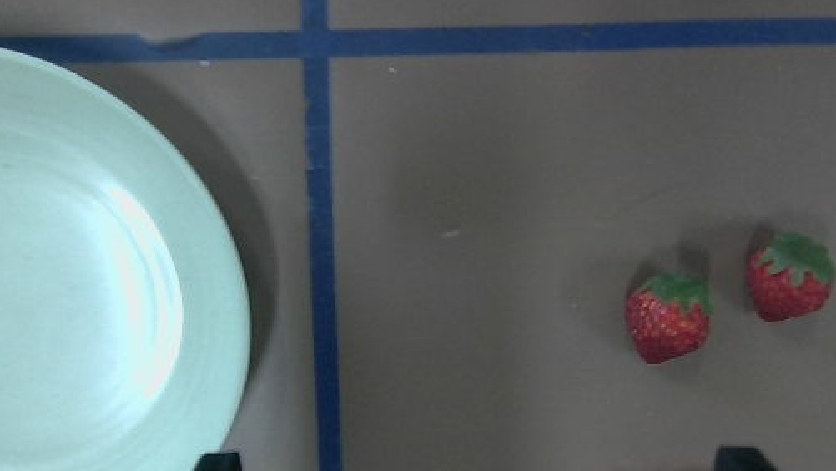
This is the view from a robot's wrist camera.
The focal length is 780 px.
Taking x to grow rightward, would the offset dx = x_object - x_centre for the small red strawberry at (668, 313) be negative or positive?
positive
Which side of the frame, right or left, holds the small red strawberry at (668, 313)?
right
